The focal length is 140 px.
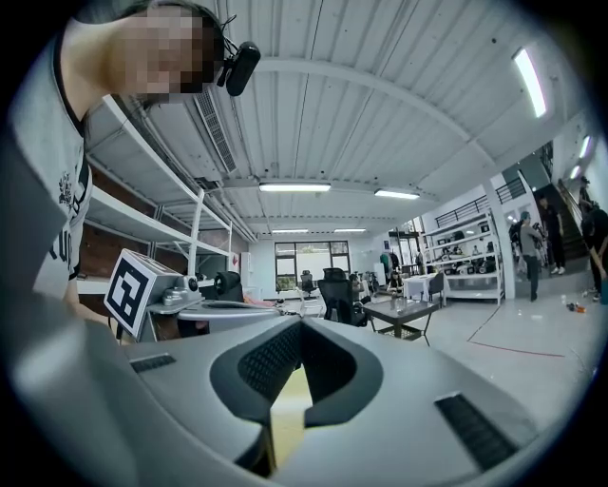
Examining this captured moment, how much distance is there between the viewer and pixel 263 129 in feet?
4.642

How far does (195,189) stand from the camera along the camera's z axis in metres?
1.779

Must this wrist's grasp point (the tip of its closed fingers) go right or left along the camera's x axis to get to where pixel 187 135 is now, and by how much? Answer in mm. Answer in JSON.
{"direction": "left", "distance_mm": 1188}

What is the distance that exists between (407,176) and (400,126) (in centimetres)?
128.6

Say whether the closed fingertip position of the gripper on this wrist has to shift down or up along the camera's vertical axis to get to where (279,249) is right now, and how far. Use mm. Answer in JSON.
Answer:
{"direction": "down", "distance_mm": 211}

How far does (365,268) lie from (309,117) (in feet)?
15.255

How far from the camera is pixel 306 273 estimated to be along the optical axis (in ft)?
15.794

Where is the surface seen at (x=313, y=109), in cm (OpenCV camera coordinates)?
(9.2, -142.7, 122.4)

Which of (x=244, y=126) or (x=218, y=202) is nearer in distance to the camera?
(x=244, y=126)

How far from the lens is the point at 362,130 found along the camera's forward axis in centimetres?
147.5

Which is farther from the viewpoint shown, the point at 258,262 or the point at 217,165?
the point at 258,262

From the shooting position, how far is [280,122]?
1346 millimetres

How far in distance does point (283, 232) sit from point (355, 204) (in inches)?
96.01

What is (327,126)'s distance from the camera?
1447mm

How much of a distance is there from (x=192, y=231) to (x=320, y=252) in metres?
4.104

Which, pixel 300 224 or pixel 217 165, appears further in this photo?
pixel 300 224

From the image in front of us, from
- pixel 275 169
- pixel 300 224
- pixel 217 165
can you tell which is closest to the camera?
pixel 217 165

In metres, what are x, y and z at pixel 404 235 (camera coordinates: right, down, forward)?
(3.602, -0.233, 4.568)

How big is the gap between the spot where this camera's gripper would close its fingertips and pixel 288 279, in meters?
4.771

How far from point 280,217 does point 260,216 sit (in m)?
0.559

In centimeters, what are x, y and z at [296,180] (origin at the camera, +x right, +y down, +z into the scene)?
(-13.4, -108.7, 241.0)

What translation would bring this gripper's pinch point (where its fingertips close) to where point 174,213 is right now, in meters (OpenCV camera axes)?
(-1.489, -0.379, 1.190)

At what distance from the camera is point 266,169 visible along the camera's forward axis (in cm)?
210.7

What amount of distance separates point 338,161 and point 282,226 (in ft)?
9.042

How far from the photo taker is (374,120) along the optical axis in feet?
4.297

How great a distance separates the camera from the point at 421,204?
129.93 inches

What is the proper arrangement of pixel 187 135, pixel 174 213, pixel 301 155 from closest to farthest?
pixel 187 135, pixel 174 213, pixel 301 155
